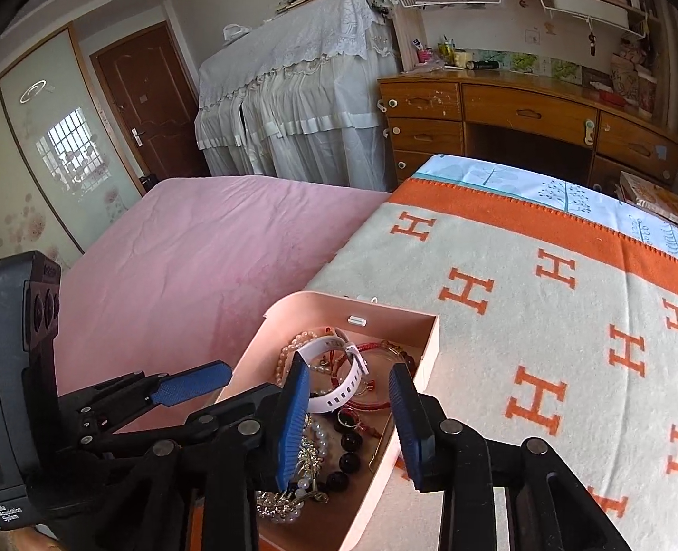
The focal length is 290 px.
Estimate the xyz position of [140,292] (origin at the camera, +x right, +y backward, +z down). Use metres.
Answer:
(-0.556, -0.679, 0.035)

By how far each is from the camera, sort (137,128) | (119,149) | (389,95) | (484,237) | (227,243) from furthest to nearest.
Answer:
(137,128) → (119,149) → (389,95) → (227,243) → (484,237)

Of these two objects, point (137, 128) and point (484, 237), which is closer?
point (484, 237)

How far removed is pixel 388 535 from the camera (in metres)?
0.129

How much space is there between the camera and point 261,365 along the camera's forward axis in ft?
0.744

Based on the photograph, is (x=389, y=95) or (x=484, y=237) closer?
(x=484, y=237)

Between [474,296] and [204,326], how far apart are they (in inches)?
18.40

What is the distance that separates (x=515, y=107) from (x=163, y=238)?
1.287 metres

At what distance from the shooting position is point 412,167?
48.02 inches

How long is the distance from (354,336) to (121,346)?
0.628 m

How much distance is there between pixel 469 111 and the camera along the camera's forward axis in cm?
86.5

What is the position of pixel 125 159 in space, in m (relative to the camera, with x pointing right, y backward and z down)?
(-1.763, -1.797, -1.000)

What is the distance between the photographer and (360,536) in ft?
0.419

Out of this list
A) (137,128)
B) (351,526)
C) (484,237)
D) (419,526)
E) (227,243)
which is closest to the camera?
(351,526)

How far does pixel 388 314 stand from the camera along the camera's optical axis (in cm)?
20.8

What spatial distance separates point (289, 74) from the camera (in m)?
1.175

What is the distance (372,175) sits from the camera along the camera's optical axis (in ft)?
4.389

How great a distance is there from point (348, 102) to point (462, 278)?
1116mm

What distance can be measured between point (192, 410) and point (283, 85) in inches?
56.04

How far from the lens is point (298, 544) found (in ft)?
0.407

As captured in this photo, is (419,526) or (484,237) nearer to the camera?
(419,526)

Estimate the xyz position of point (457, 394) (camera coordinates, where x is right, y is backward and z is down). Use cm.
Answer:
(8.7, -18.8, 8.6)

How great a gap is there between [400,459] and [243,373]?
0.436 feet
